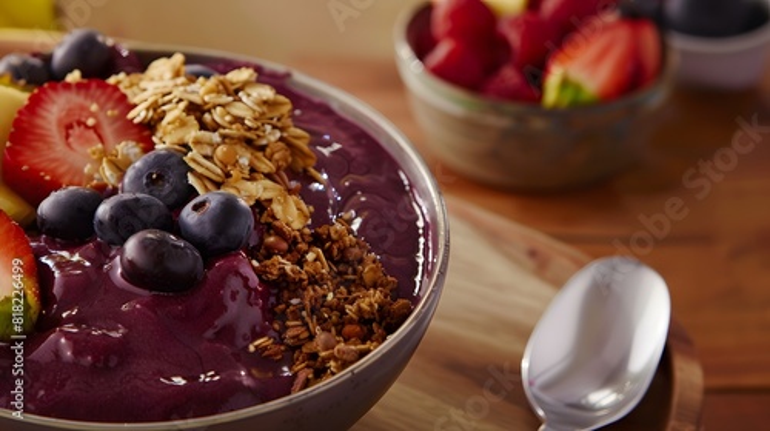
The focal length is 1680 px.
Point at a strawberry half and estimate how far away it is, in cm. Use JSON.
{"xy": [593, 66], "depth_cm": 50.8}
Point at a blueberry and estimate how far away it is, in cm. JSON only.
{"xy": [160, 262], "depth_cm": 32.4}
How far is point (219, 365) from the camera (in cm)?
32.4
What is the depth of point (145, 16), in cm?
56.9
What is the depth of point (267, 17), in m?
0.58
